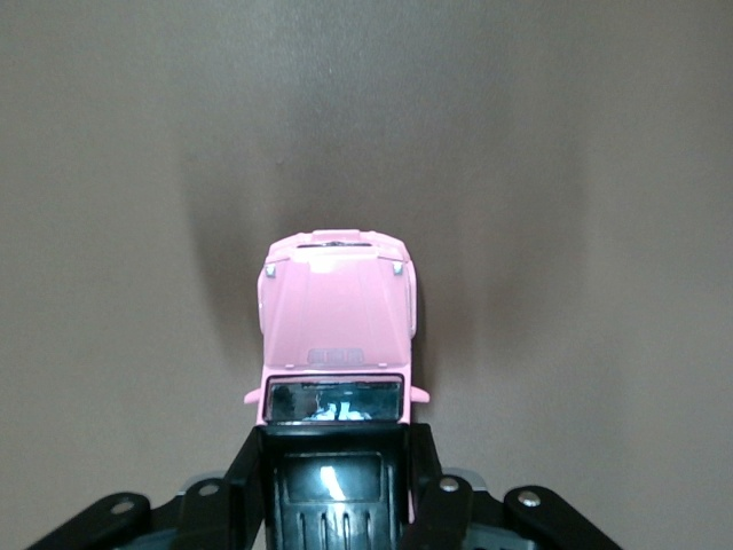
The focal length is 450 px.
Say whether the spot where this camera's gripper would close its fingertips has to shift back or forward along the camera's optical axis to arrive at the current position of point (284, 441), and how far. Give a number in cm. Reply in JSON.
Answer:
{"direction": "back", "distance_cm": 4.3}

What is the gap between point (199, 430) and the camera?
0.181 meters

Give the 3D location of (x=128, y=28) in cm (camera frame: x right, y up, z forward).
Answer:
(-8.5, 8.9, 15.5)

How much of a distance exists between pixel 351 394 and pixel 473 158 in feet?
0.308

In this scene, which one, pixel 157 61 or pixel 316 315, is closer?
pixel 316 315

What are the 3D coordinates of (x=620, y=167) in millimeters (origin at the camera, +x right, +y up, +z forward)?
(90, 40, 159)

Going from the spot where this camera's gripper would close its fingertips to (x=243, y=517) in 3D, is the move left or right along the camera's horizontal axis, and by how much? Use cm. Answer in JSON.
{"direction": "left", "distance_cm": 2.5}

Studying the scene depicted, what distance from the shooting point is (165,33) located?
0.155 m

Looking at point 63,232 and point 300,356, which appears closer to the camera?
point 300,356

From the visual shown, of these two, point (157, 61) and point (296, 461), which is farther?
point (157, 61)

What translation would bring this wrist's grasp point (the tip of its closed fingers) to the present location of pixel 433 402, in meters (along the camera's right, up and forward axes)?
(0.036, 0.013, 0.013)

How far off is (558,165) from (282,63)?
4.14 inches

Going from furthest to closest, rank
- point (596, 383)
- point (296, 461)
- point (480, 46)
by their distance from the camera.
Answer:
point (596, 383) → point (480, 46) → point (296, 461)

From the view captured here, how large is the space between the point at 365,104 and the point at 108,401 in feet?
0.512

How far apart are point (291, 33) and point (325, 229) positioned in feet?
0.227

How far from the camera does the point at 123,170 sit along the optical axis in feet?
0.538

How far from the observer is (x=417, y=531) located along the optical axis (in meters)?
0.092

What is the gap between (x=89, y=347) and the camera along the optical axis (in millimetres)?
177

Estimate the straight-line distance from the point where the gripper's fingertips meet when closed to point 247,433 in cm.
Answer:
4.3

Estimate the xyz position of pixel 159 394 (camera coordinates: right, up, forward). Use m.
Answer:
(-0.086, -0.047, 0.180)

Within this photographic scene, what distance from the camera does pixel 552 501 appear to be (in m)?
0.104

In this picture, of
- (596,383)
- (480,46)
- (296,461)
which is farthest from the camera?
(596,383)

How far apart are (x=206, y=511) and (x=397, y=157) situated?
0.407 feet

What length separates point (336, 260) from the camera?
0.128m

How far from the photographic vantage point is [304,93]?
0.158 meters

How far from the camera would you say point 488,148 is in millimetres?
159

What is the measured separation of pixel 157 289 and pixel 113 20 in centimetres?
9.7
